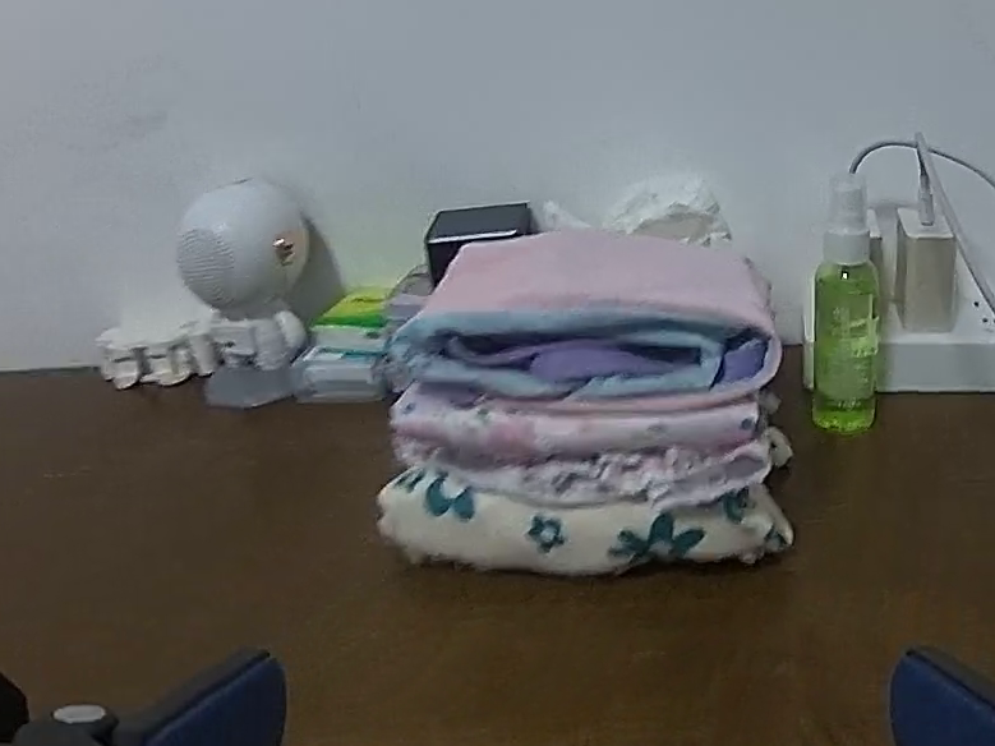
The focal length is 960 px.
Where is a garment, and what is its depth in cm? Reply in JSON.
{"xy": [432, 514], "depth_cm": 37.3}
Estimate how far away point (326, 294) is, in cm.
59.4
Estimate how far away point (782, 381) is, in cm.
51.5
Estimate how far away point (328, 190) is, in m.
0.562
